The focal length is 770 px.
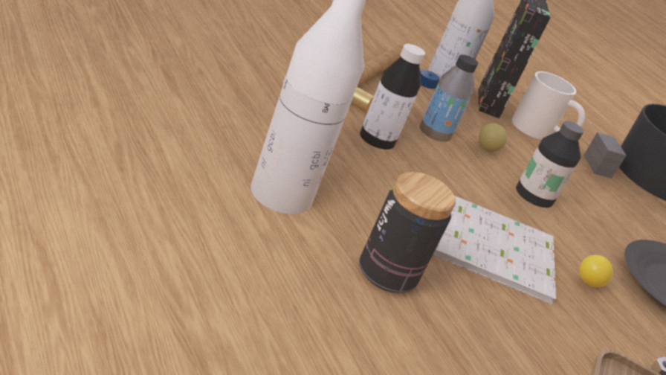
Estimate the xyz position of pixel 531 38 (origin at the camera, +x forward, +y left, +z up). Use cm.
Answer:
(122.5, -31.4, 23.6)

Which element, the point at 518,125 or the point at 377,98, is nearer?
the point at 377,98

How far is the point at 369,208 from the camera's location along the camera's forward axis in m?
0.954

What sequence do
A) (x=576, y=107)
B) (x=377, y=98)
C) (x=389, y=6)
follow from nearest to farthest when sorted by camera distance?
(x=377, y=98)
(x=576, y=107)
(x=389, y=6)

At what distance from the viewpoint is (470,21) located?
4.198 ft

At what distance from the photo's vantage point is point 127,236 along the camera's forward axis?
2.535 ft

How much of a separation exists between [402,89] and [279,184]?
0.850 ft

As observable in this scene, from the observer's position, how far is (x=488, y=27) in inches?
51.12

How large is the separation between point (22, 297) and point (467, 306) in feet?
1.510

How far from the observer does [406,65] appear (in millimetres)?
1029

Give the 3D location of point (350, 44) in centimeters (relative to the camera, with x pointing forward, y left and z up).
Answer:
(78.9, -1.8, 14.6)

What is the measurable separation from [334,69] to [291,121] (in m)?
0.078

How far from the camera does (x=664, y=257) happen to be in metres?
1.076

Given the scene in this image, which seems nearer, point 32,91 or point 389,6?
point 32,91

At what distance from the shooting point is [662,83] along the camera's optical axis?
1761mm

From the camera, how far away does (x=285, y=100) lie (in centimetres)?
82.8

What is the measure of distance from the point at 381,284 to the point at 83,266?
304 millimetres
